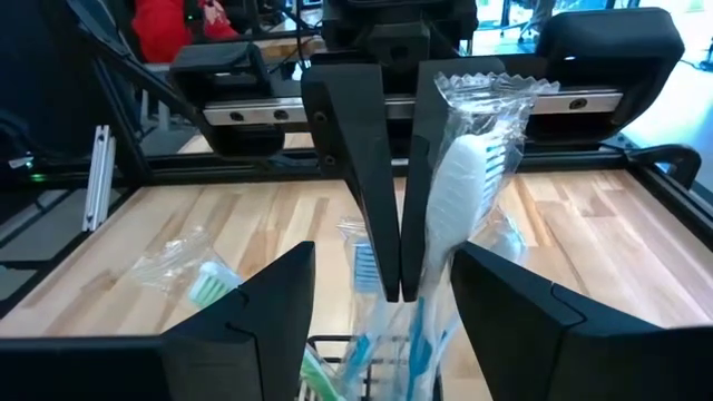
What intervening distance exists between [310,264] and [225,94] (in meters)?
0.089

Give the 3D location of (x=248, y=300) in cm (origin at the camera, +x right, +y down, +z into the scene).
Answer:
(-2.0, 2.0, 6.8)

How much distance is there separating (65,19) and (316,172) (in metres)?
0.362

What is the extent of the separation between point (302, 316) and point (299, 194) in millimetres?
432

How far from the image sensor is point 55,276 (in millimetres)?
423

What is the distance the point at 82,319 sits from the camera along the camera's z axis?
1.199 feet

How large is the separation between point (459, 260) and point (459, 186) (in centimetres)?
2.0

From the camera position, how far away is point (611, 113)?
0.146 metres

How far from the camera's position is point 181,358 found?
0.119ft

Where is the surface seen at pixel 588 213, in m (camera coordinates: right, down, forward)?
(0.274, 0.019, 0.420)

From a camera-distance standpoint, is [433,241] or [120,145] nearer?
[433,241]

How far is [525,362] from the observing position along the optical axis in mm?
70

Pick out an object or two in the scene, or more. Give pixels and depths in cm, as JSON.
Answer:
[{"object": "wrapped white-headed toothbrush", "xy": [466, 177], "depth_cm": 9.3}]

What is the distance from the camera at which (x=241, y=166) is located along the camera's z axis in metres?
0.560

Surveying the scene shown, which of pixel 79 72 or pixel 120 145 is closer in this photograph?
pixel 79 72

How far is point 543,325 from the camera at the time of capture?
64mm

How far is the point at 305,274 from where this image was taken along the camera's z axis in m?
0.089

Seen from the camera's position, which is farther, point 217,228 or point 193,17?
point 193,17
